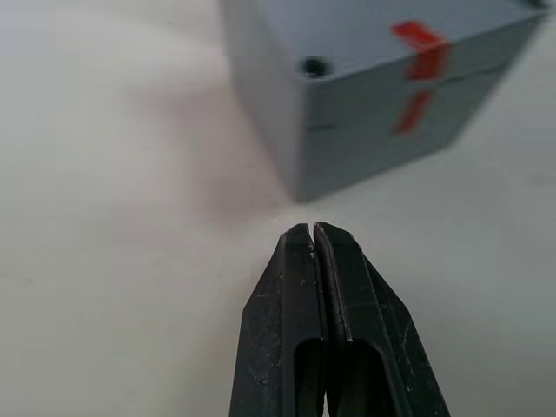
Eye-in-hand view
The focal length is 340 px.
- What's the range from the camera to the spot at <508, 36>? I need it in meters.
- 0.089 m
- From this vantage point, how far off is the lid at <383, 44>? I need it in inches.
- 3.2 in
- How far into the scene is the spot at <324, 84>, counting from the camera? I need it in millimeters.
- 78 mm
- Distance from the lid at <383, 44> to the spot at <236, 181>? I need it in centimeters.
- 6.7 cm
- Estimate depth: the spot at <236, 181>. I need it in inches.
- 5.0 in
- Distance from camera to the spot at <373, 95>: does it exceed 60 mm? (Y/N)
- Y
